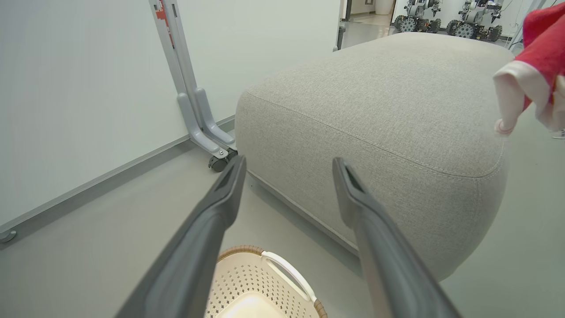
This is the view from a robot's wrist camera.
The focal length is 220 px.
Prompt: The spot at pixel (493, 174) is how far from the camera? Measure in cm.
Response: 27.8 cm

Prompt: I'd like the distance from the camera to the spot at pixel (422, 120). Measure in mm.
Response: 338 mm

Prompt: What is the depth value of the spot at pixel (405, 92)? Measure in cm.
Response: 40.3 cm

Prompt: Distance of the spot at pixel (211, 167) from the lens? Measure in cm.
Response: 73.3 cm

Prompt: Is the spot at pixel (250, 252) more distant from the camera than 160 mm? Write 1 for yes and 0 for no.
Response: 1

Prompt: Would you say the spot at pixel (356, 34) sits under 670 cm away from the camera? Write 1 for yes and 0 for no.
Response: 1

